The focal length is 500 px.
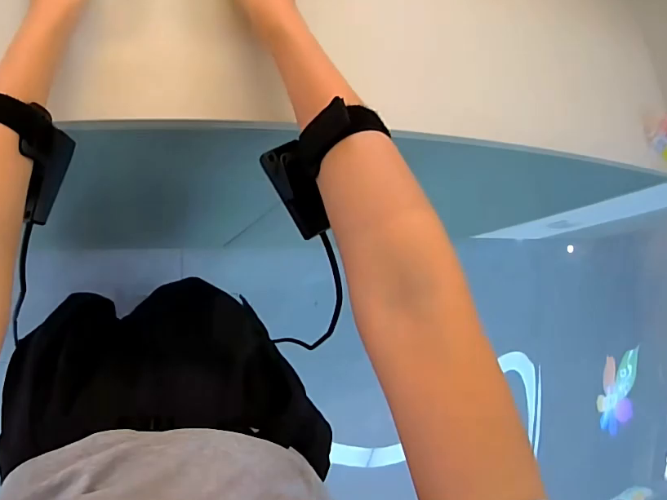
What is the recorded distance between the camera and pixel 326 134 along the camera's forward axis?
30.4cm

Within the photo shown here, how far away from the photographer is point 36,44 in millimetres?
263

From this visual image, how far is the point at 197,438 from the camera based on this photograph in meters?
0.319

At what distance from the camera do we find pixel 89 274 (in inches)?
42.01

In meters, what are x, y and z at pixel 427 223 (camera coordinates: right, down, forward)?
(0.053, -0.014, 0.277)

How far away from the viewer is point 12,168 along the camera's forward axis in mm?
235

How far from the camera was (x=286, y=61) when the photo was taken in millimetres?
342

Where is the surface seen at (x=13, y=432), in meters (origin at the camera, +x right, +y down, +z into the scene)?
(-0.264, 0.163, 0.347)

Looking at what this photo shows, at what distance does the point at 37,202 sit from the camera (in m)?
0.293

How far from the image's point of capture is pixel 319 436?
433 mm

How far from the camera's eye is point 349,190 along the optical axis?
0.295 m
